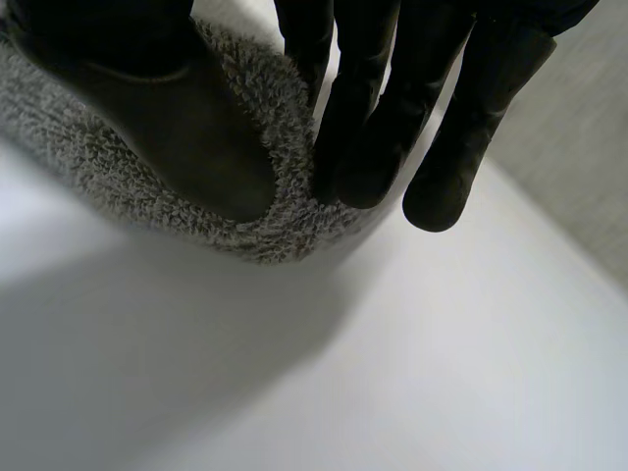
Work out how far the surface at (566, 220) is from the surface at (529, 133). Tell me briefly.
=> approx 0.14m
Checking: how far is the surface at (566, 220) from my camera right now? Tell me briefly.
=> About 0.56m from the camera.
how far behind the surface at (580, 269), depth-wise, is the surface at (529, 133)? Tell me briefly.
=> Estimated 0.08m.
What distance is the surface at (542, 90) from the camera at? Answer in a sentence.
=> It's roughly 0.54m from the lens.
